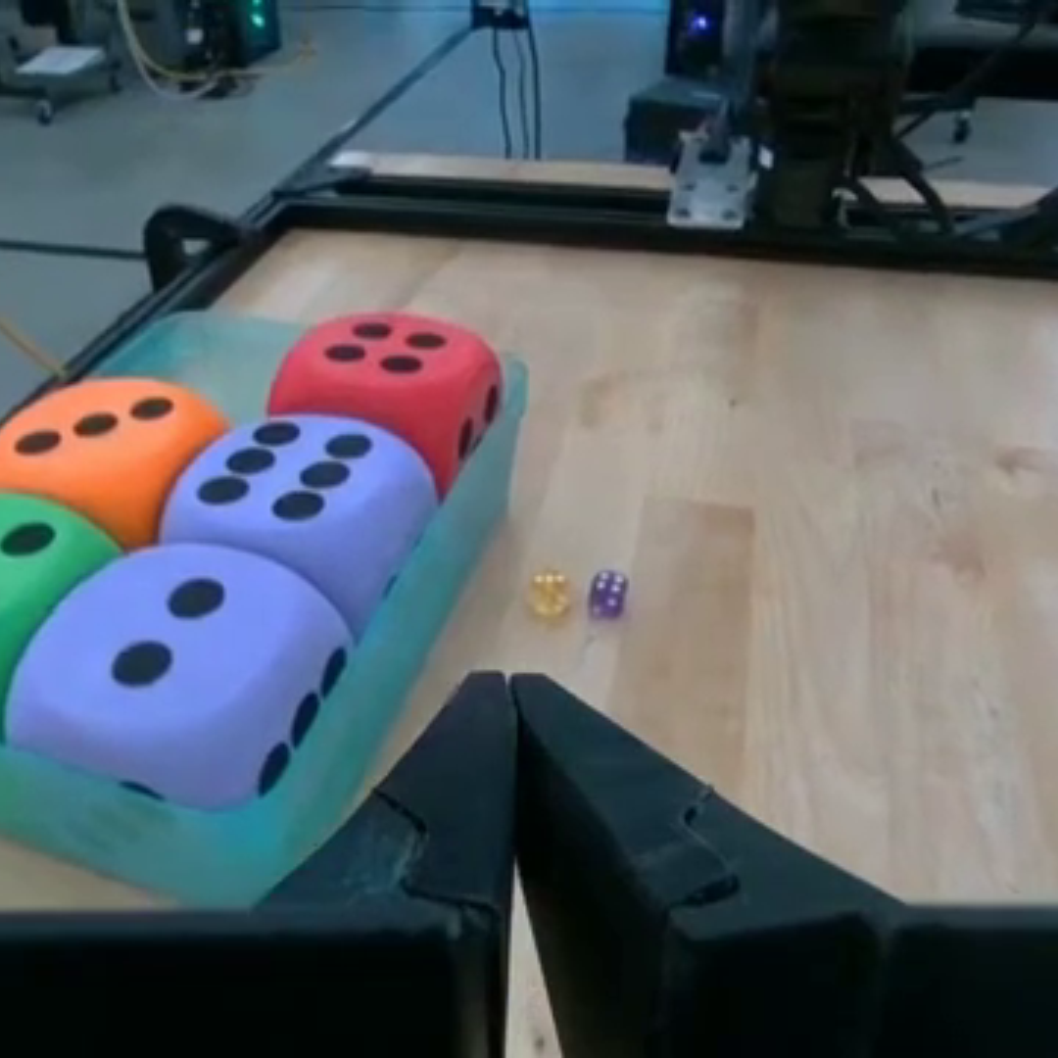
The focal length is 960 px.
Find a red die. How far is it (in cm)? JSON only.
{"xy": [395, 368], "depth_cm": 38.1}
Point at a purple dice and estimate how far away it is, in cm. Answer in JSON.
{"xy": [186, 656], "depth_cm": 26.1}
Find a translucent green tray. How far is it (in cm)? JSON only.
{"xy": [207, 856], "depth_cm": 26.0}
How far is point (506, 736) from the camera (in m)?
0.089
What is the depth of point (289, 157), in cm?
335.3
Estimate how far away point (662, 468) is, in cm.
45.8
